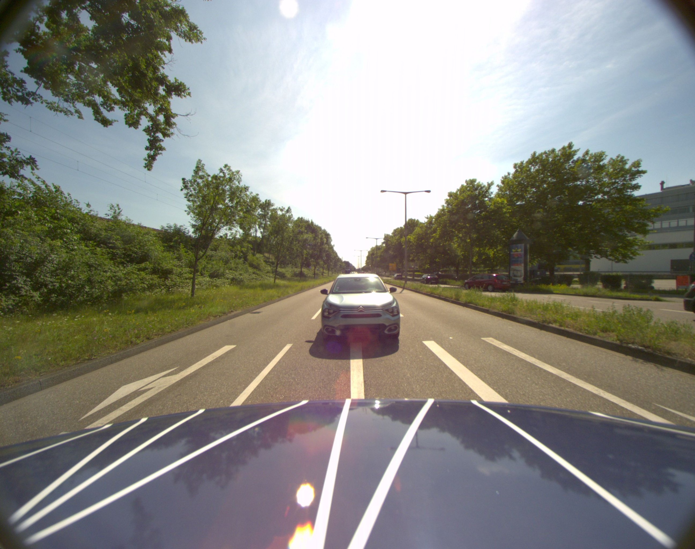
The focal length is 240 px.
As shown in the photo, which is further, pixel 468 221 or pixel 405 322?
pixel 468 221

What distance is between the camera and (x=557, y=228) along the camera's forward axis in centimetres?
2852

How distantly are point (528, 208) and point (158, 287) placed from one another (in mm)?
34587

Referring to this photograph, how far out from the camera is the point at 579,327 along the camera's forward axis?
5.37 metres

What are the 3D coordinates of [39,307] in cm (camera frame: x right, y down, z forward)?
(-1082, 107, 854)

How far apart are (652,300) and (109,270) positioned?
30.0 meters

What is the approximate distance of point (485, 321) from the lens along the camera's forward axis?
7.77 metres

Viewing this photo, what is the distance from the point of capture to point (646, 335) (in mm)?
4520

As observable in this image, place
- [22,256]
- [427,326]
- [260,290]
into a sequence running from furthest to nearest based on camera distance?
[260,290] → [22,256] → [427,326]

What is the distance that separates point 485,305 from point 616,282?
23.6 m

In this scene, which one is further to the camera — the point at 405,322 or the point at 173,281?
the point at 173,281

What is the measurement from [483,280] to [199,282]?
22.3 metres

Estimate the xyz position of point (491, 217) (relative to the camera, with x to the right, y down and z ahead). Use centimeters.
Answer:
(1560, -649, 2661)

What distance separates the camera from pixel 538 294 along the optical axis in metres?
18.1

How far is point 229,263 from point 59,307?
16067mm

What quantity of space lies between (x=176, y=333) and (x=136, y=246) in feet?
43.7

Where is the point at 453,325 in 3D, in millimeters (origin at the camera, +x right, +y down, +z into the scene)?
(3189, 1447, 7411)

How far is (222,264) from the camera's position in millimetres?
23896

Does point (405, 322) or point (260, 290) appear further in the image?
point (260, 290)

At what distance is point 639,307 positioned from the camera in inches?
450

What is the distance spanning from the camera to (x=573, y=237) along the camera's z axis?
24835 mm

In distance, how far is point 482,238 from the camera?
1053 inches

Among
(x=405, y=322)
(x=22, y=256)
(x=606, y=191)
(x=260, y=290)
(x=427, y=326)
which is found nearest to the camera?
(x=427, y=326)
